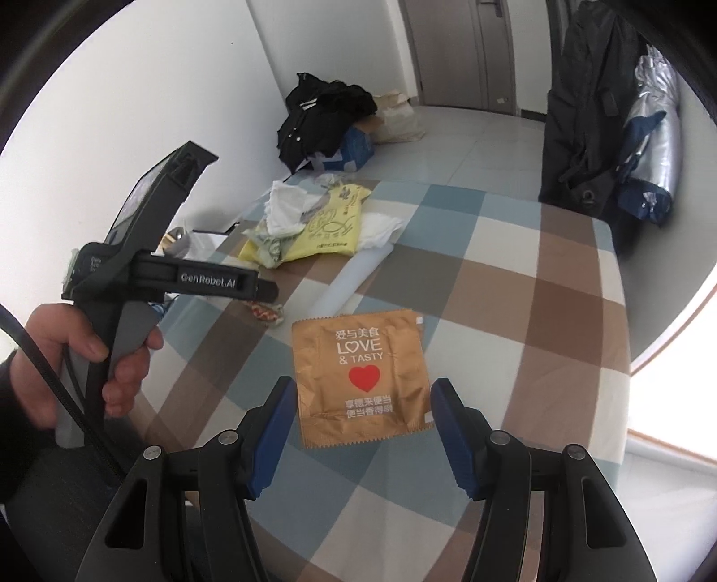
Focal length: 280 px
Query: Determine the distance from the surface at 348,160 to the surface at 222,346.
A. 2.236 meters B. 1.245 meters
Result: B.
Query: Determine whether the surface at 418,149 is located at a distance greater than 2 meters from the camera.
A. Yes B. No
Result: B.
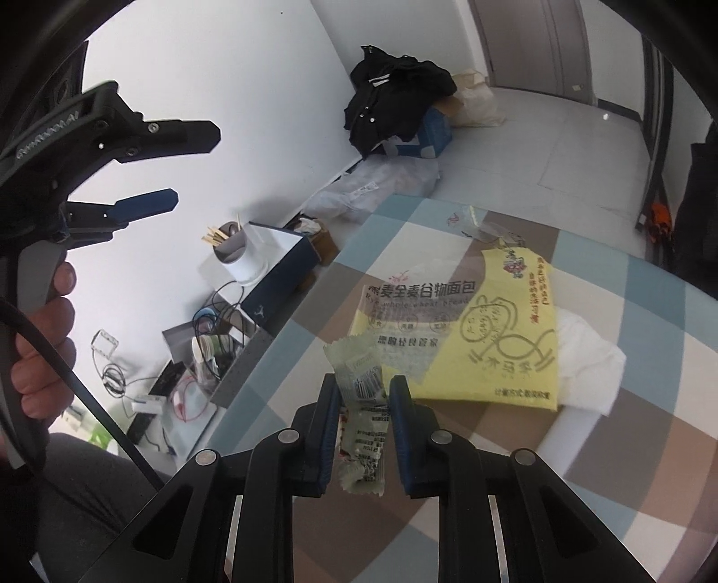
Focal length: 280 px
Query: Determine the distance from the surface at 159,340 to the surface at 438,493.
A. 1.056 meters B. 0.531 meters C. 0.268 meters D. 0.135 meters
Result: A.
Query: Determine whether the surface at 180,151 is located at a distance greater than 0.22 meters from the camera.
A. No B. Yes
Result: A.
